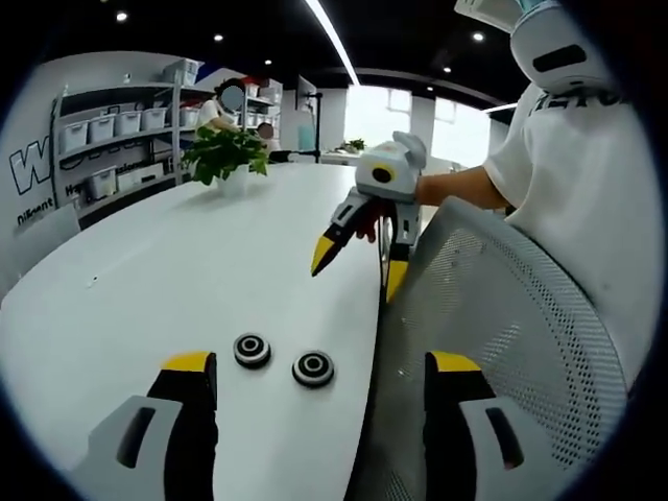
What distance is the spot at pixel 238,300 from the camera at?

31.6 centimetres.

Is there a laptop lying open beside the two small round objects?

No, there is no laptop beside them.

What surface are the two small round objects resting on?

A white tabletop

which of the wheels near 254,351 and the spot at pixel 342,90 does the camera see from farther away

The spot at pixel 342,90.

Compute the depth of the spot at pixel 391,104 in camera coordinates.

432.4 centimetres.

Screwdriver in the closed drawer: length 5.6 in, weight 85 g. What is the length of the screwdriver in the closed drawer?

5.6 in

How far from the camera would you say the spot near 223,157 is?

71.3 centimetres.

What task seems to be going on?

Someone seems to be using hand-held grippers to handle small round parts on a table.

